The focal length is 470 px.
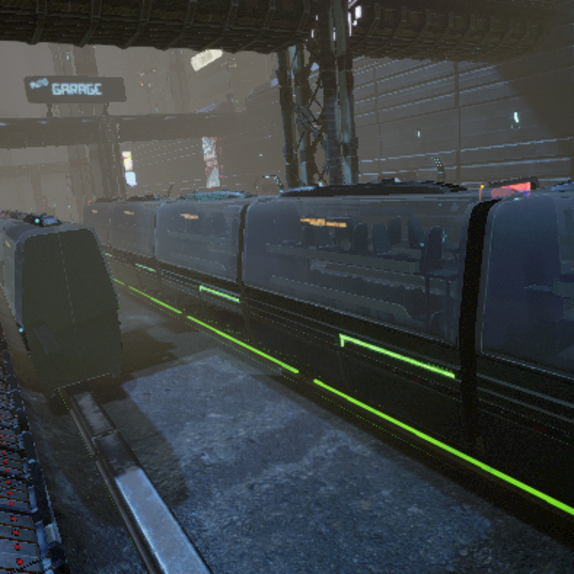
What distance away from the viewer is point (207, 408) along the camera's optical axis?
14306 mm

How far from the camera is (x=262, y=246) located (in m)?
15.6

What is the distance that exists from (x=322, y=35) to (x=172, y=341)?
44.4ft

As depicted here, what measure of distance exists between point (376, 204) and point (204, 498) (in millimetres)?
26800

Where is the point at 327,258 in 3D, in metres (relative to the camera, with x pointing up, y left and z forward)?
(0.76, -0.96, 12.17)

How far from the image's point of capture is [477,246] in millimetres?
9117

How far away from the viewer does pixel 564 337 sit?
10324mm

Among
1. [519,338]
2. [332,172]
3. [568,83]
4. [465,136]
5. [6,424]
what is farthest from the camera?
[465,136]

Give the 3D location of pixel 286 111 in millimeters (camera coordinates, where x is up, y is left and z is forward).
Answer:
(7036, 113, 18333)

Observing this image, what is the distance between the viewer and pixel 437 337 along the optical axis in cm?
975

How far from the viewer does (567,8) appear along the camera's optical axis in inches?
864

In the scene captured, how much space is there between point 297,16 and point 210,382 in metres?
12.5

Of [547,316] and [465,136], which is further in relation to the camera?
[465,136]

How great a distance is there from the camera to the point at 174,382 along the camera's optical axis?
1626cm

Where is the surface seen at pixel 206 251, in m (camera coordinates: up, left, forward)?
(1.76, 4.01, 22.16)

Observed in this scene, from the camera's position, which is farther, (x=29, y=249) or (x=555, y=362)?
(x=29, y=249)

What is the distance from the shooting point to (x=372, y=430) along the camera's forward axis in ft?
41.7

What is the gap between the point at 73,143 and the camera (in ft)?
127

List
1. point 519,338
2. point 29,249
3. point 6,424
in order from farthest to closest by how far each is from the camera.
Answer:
point 29,249
point 6,424
point 519,338

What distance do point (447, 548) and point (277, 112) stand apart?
37.6m

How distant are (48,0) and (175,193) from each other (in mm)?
52866

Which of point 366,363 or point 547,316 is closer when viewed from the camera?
point 547,316

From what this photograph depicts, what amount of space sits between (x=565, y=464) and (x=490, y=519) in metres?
2.13
